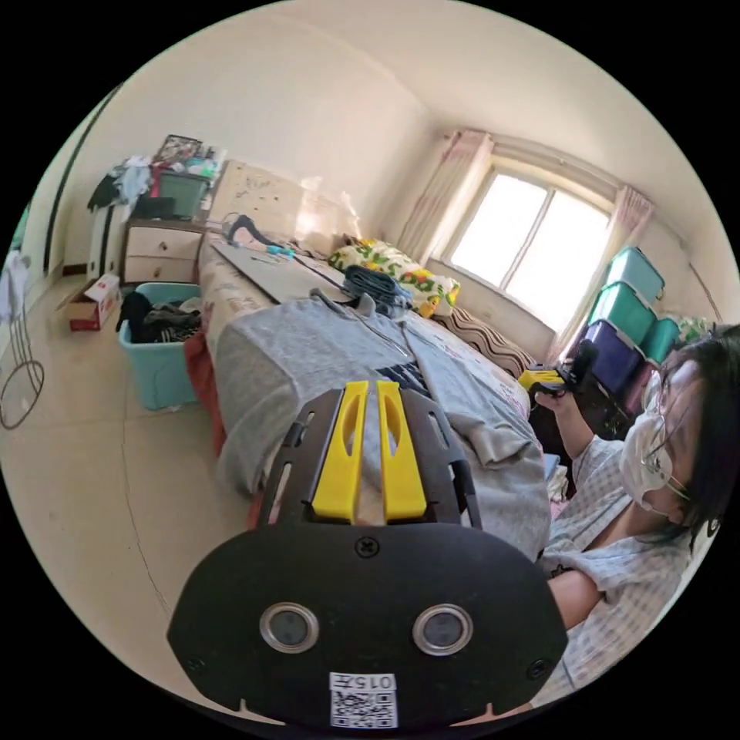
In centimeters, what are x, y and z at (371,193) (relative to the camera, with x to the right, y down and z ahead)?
(-0.8, -235.5, 219.4)

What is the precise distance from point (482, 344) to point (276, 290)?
5.844 feet

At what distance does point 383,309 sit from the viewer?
3.095 feet

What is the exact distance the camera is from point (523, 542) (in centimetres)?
20.0

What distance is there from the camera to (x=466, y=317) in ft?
6.467

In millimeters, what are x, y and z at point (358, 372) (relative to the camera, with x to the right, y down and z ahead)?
(-23, -9, 392)

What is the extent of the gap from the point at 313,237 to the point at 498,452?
2.644 m

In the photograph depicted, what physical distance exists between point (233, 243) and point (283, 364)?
1243 mm

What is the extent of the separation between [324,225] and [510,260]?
2.235 m

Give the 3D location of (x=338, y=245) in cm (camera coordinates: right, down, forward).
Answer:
(-41.1, -160.6, 234.0)

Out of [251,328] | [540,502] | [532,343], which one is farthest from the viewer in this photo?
[532,343]

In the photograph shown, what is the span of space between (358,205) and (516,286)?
2.159 m

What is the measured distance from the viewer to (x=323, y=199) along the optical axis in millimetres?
1910

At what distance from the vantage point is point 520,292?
2032mm

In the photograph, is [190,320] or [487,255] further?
[487,255]

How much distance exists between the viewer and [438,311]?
1.890 metres

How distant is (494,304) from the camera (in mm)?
2077

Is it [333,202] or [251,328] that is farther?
[333,202]

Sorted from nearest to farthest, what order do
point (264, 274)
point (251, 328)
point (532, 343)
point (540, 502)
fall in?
point (540, 502) → point (251, 328) → point (264, 274) → point (532, 343)

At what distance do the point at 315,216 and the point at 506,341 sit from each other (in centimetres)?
239.8

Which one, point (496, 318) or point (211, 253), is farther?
point (496, 318)

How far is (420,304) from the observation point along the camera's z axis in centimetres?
168.7

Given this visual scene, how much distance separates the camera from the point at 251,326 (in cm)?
38.3
